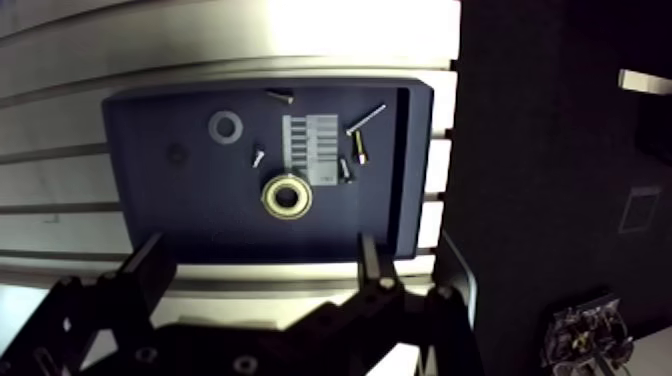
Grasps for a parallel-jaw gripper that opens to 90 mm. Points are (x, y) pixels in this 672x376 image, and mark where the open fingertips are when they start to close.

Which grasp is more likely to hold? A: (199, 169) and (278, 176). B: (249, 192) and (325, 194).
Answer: B

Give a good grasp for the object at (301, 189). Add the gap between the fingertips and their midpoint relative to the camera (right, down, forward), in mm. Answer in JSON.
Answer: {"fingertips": [[248, 189], [326, 197]], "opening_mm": 55, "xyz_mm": [-31, -4, 264]}

